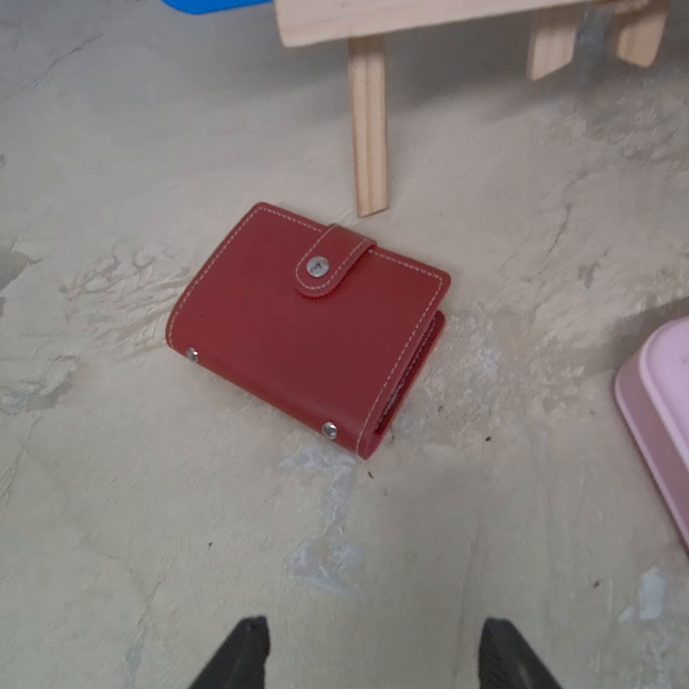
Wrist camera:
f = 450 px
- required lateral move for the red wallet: left
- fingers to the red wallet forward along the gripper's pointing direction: 5 inches
